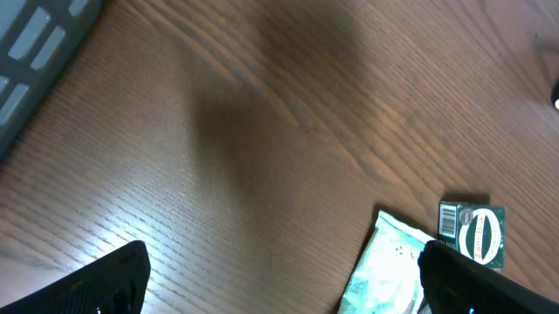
Question: If the photo is trimmed a little at a time from the top, which of the barcode or the pale green packet seen at (385, 289) gets cut off first?
1) the barcode
2) the pale green packet
Answer: 1

Question: Cutting away the image from the top down, is the pale green packet seen at (385, 289) gone before the barcode?
1) yes
2) no
Answer: 2

